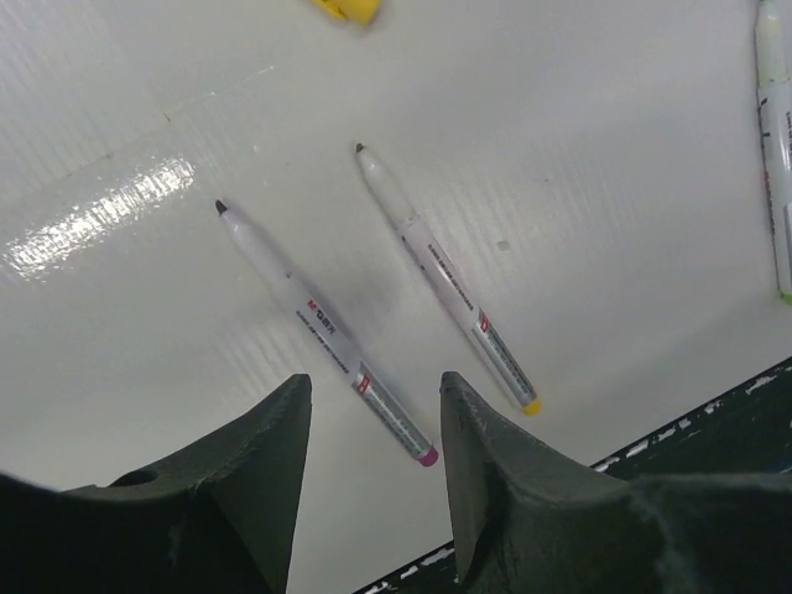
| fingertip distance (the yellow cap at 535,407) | 9 centimeters. |
